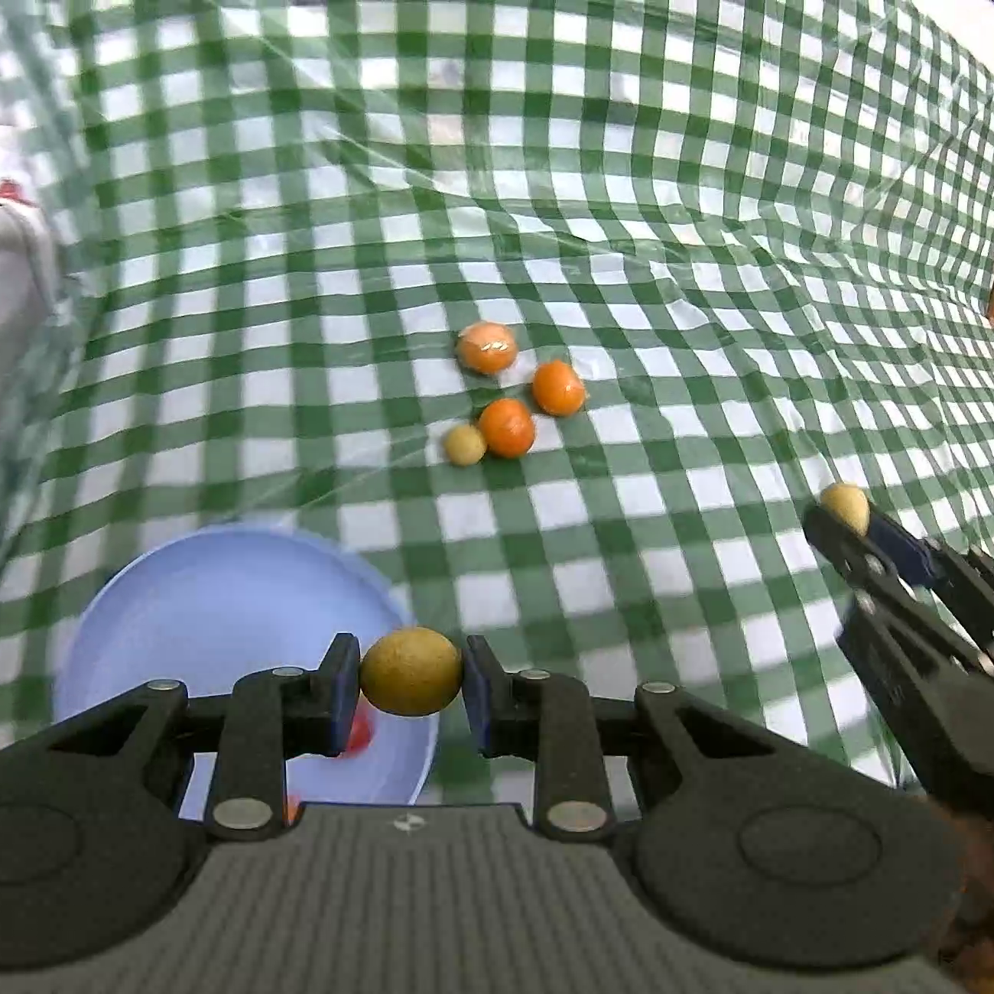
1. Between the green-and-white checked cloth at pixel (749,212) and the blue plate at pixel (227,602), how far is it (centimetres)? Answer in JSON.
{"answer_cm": 66.6}
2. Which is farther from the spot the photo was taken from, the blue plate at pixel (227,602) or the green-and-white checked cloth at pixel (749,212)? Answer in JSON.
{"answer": "green-and-white checked cloth"}
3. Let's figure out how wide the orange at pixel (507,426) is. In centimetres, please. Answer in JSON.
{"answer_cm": 3.3}
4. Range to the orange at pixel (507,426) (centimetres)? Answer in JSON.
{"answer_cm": 35.3}
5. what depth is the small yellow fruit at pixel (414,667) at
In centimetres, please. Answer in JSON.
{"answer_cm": 13.2}
